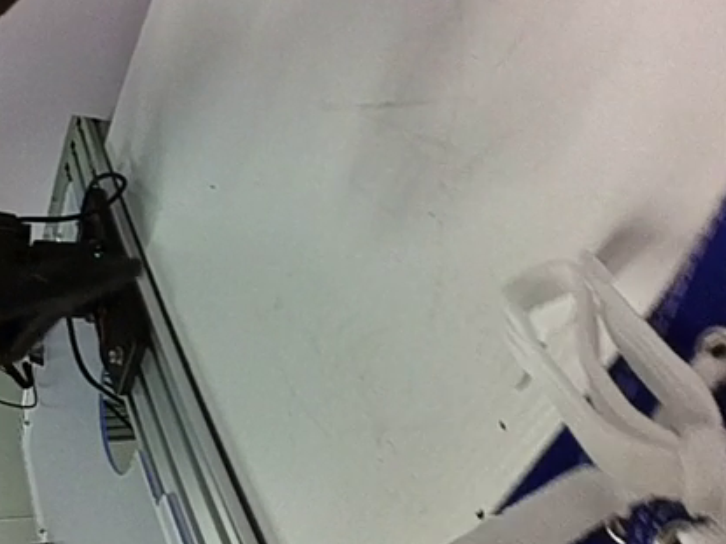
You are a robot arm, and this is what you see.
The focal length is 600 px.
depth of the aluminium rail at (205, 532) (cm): 31.9
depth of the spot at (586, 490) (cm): 10.1
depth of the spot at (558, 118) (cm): 18.2
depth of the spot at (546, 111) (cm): 18.6
